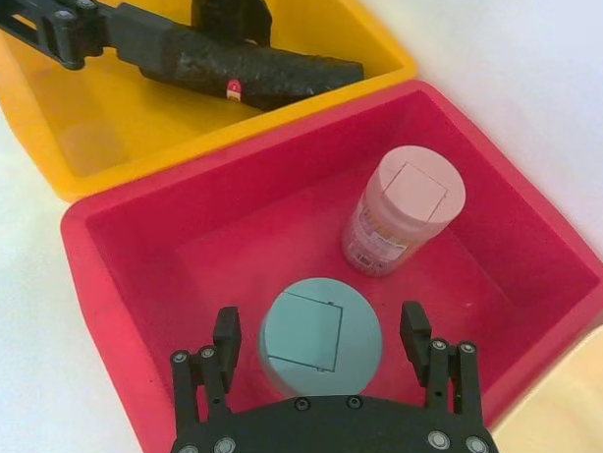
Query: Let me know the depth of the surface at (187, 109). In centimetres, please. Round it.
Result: Approximately 30 centimetres.
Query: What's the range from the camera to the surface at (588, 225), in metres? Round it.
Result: Approximately 0.23 metres.
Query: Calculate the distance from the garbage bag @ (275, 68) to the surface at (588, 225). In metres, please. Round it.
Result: Approximately 0.23 metres.
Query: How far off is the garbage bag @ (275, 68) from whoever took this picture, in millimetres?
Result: Approximately 284 millimetres.
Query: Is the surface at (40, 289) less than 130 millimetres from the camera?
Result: No.
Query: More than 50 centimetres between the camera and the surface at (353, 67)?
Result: No.
